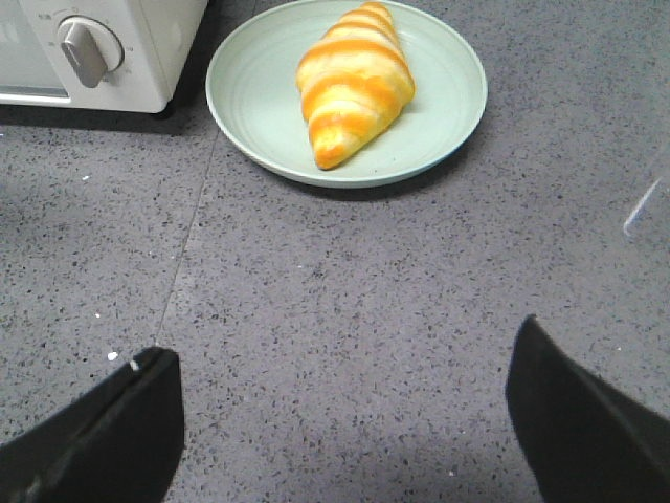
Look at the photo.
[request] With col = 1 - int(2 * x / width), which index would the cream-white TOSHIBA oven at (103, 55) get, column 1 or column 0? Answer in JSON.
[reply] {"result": "column 1"}
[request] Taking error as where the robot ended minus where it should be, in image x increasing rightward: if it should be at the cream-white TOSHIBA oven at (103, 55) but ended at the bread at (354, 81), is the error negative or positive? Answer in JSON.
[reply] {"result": "positive"}
